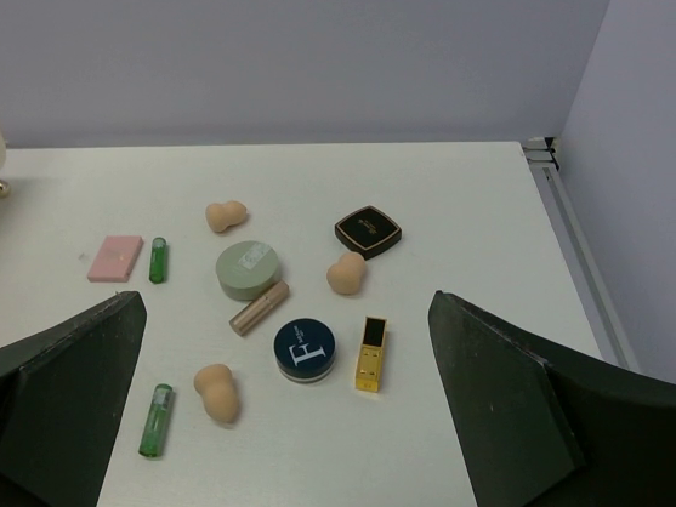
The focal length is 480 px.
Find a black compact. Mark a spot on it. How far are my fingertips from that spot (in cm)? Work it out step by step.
Where the fingertips would meet: pixel (283, 300), depth ≈ 14.9 cm
Black compact: pixel (367, 229), depth ≈ 60.5 cm
Forward = object depth − fingertip depth = 60.5 − 14.9 = 45.6 cm
Right of the fingertips ≈ 10.5 cm
Down from the fingertips ≈ -2.6 cm
Distance = √(forward² + right² + down²) = √(45.6² + 10.5² + (-2.6)²) = 46.9 cm
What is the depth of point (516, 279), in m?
0.55
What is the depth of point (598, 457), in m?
0.07
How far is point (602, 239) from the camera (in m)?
0.60
